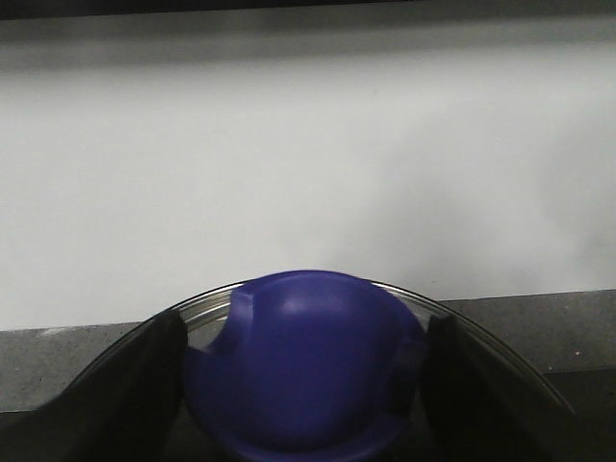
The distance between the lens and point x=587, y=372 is 42cm.
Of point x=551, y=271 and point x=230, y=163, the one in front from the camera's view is point x=230, y=163.
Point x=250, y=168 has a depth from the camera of 40cm.
